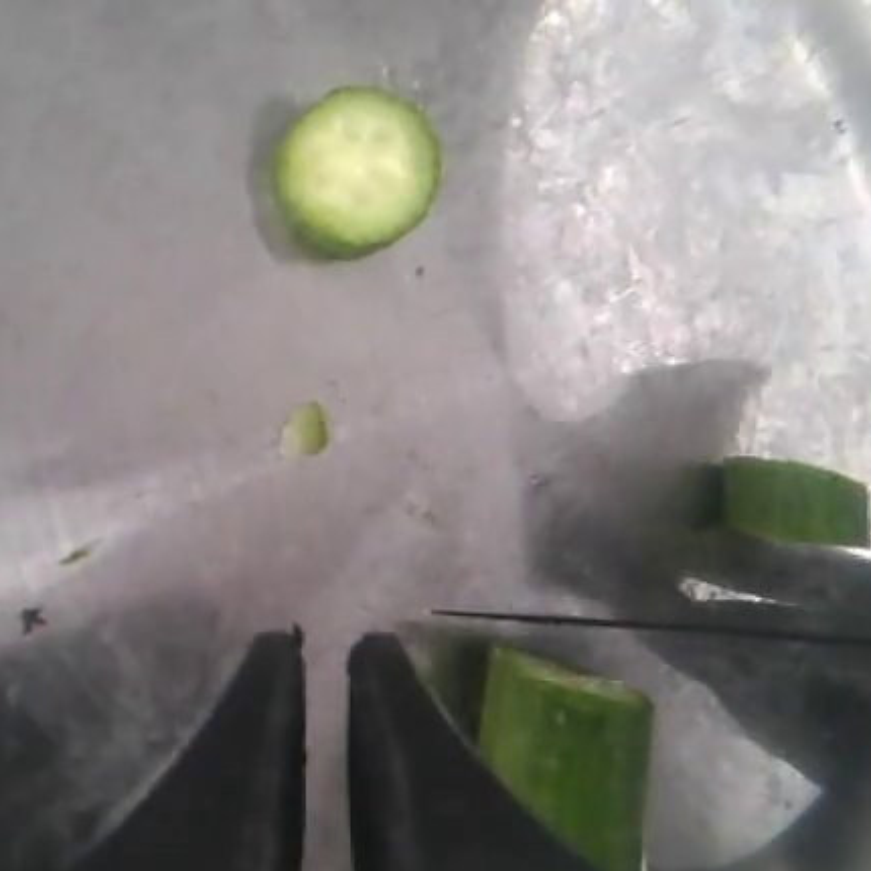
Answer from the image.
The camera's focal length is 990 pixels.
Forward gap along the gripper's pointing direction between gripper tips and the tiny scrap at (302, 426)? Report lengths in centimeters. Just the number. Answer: 3.9
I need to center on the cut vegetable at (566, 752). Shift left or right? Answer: right
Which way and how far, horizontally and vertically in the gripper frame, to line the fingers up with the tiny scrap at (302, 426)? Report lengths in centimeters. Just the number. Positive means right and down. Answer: [-0.3, -2.2]
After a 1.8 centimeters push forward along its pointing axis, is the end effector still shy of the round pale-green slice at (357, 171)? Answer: Yes
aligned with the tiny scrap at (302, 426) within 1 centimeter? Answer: No
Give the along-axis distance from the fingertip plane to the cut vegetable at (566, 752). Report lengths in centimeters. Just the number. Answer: 1.1
